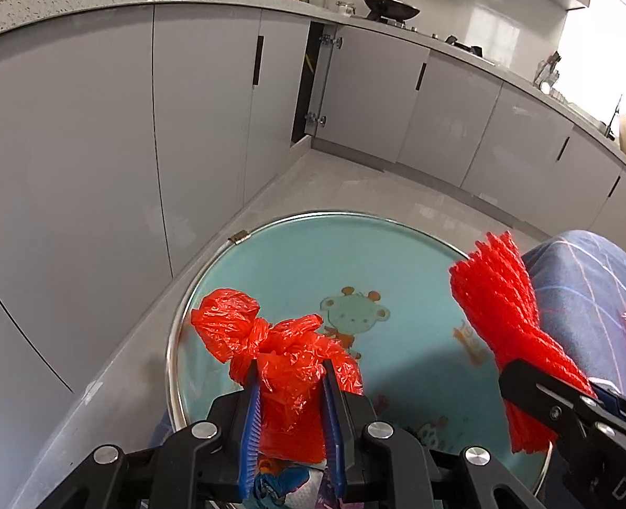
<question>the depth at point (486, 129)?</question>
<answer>139.0 centimetres</answer>
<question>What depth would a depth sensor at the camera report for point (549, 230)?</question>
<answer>153.8 centimetres</answer>
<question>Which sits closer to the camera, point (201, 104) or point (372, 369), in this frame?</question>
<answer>point (372, 369)</answer>
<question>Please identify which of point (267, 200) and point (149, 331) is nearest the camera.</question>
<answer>point (149, 331)</answer>
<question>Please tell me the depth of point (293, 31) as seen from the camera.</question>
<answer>89.1 centimetres</answer>
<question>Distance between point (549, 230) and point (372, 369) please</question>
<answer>183.3 centimetres</answer>
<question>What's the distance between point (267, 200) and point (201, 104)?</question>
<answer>66.9 centimetres</answer>
